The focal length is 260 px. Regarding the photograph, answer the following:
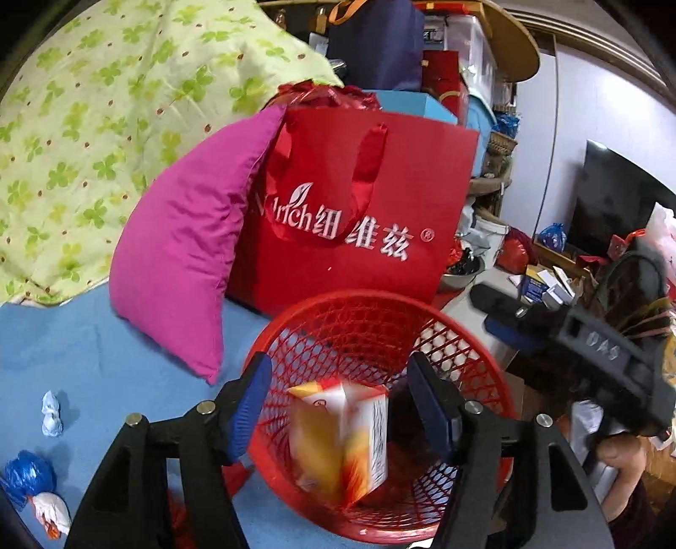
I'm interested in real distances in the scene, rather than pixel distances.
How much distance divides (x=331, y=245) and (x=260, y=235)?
119 mm

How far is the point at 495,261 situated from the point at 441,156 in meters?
1.710

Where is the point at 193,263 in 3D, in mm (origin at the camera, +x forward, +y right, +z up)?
(283, -177, 33)

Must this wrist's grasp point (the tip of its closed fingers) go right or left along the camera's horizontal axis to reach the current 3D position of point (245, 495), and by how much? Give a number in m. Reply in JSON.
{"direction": "left", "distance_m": 0.095}

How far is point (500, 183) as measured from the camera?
124.1 cm

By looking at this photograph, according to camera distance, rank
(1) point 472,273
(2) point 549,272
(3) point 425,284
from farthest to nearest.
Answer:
(2) point 549,272 → (1) point 472,273 → (3) point 425,284

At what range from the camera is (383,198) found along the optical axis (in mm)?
280

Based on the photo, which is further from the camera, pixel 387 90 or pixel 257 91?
pixel 387 90

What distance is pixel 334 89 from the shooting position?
350 millimetres

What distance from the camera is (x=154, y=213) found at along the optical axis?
0.298 meters

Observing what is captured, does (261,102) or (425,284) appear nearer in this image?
(425,284)

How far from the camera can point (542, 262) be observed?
4.984ft

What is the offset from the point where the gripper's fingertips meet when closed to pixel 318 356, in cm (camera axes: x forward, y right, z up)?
(15.7, -2.2, -4.0)

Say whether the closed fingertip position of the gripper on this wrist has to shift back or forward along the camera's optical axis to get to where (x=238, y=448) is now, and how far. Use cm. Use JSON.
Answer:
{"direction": "back", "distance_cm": 6.1}

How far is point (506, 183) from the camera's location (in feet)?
4.751

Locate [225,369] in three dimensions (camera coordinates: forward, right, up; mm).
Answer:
(332, -159, -113)

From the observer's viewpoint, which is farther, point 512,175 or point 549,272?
point 512,175

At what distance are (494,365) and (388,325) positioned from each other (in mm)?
129

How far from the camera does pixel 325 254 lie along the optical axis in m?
0.328

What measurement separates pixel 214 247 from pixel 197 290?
57 millimetres

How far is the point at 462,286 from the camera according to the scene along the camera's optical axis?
1292 millimetres

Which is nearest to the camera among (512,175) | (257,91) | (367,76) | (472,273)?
(257,91)

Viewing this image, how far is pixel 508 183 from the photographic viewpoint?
152.4 cm

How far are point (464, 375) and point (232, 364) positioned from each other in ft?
1.001

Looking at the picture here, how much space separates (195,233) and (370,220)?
21.2cm

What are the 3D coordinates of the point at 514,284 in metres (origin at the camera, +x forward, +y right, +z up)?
(1.461, 1.192, 0.038)

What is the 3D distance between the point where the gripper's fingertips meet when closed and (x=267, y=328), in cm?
10.1
